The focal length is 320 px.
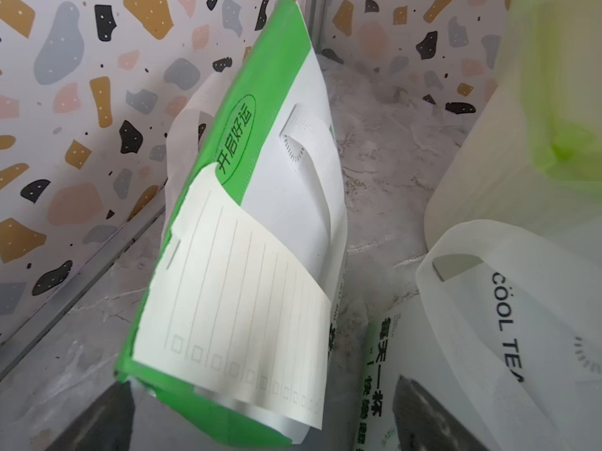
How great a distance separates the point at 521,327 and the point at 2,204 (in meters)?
0.38

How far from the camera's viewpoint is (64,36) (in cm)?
23.5

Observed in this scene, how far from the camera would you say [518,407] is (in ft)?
0.51

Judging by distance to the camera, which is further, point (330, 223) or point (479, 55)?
point (479, 55)

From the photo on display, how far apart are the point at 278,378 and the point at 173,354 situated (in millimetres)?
58

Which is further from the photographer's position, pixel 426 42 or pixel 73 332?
pixel 426 42

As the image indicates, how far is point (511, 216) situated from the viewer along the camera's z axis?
26.1 cm

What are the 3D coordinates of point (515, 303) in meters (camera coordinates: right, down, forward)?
(0.105, 0.036, 0.174)

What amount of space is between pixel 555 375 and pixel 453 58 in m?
0.51

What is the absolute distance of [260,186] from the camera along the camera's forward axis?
0.500ft

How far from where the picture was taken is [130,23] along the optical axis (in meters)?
0.28

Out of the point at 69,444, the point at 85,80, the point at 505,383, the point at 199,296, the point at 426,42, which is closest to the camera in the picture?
the point at 69,444

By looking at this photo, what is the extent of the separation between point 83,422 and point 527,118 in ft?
0.89

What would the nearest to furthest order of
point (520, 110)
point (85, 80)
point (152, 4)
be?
point (520, 110) < point (85, 80) < point (152, 4)

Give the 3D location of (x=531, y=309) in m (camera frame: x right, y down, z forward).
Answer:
(0.109, 0.038, 0.168)

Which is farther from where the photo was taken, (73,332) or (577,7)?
(73,332)

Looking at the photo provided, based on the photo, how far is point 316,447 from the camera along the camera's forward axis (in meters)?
0.30

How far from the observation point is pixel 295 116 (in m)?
0.18

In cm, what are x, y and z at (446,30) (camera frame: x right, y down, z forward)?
(21.8, -27.9, 51.0)

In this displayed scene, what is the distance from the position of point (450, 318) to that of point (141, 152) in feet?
1.16

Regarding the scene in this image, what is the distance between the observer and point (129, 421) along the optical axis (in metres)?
0.09

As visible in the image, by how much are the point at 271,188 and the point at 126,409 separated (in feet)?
0.35

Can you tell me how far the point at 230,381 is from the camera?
11.3 centimetres
